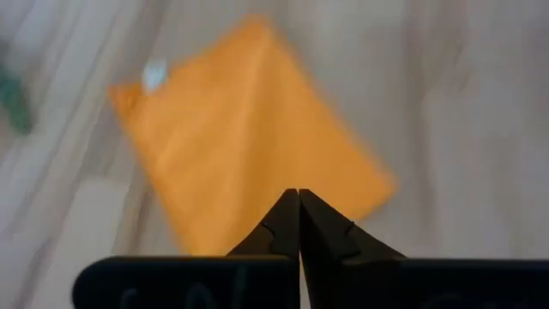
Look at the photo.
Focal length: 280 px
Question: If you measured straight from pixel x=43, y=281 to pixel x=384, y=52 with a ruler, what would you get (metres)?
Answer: 0.321

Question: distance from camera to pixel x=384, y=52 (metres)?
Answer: 0.250

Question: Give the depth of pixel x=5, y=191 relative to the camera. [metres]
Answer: 0.213

